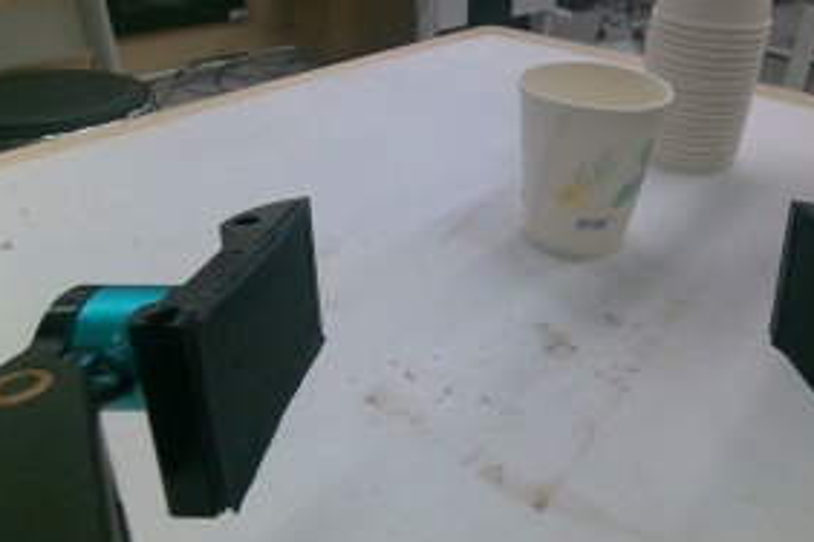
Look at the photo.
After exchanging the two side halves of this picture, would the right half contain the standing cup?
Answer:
no
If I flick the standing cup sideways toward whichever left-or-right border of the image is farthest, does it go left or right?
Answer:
left
